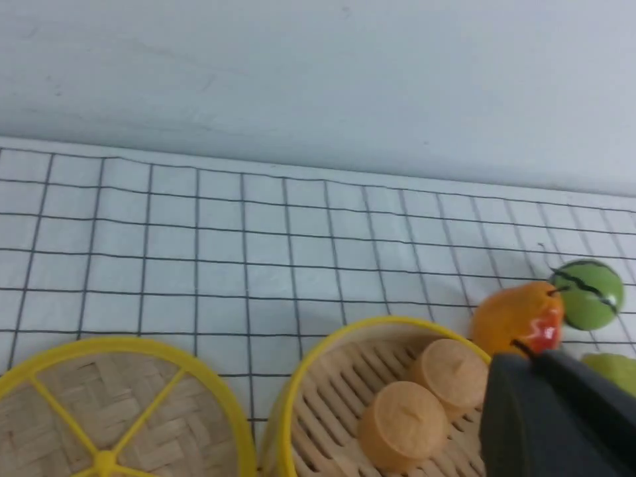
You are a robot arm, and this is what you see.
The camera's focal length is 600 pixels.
Of the two, the spot at pixel (396, 174) and the spot at pixel (165, 426), the one nearest the camera is the spot at pixel (165, 426).
The distance of the lid at (99, 411) from the spot at pixel (165, 426) is about 0.044 metres.
When the spot at pixel (18, 187) and the lid at (99, 411) are compared by camera distance, the farther is the spot at pixel (18, 187).
